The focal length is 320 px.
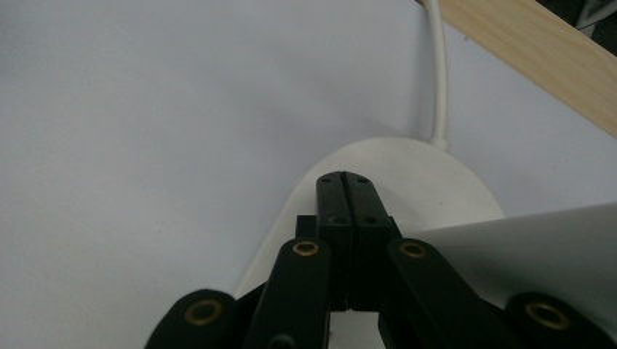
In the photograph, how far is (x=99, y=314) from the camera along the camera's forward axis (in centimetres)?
12.0

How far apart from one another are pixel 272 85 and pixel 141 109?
0.202ft

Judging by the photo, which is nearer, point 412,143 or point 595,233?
point 595,233

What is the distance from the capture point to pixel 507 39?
0.213 m

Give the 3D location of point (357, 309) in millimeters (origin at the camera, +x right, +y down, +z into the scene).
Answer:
(12, 34, 79)

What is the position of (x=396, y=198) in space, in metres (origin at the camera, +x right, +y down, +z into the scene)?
(0.035, 0.010, 0.126)

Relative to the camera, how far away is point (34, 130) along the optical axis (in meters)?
0.132

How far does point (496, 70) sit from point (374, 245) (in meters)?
0.167

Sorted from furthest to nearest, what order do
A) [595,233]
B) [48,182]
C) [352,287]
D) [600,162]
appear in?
[600,162]
[48,182]
[352,287]
[595,233]

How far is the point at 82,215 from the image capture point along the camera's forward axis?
0.417 feet

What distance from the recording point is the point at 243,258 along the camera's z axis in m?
0.135

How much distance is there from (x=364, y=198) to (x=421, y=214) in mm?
50

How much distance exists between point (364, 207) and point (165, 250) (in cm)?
9.0

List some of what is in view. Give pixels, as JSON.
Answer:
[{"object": "white cable", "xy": [438, 74]}]

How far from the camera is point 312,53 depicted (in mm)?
167

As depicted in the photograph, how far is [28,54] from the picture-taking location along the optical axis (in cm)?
13.9

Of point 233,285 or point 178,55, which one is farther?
point 178,55

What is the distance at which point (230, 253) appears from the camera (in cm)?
13.4
